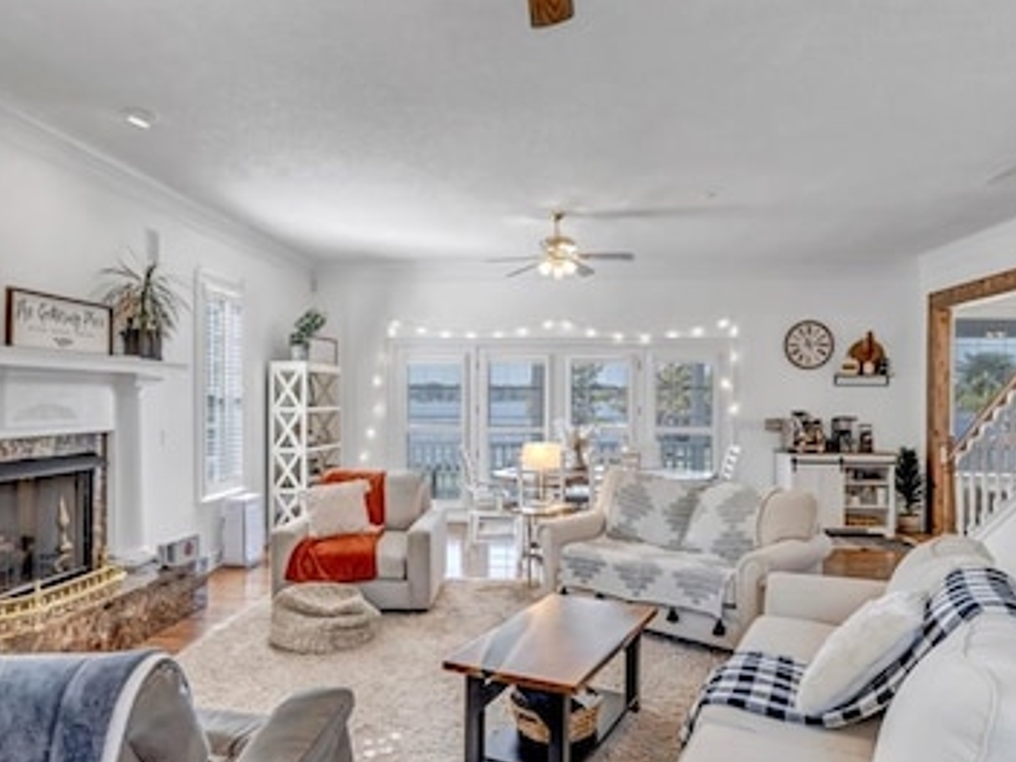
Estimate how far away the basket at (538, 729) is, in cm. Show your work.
Opposite edges: (508, 710), (603, 712)
Actual size ~ 36.0 cm
Apparent size = sqrt((603 - 508)**2 + (712 - 710)**2) = 95 px
Focal length ~ 770 px
Depth = focal length * actual size / apparent size = 770 * 36.0 / 95 = 291.8 cm
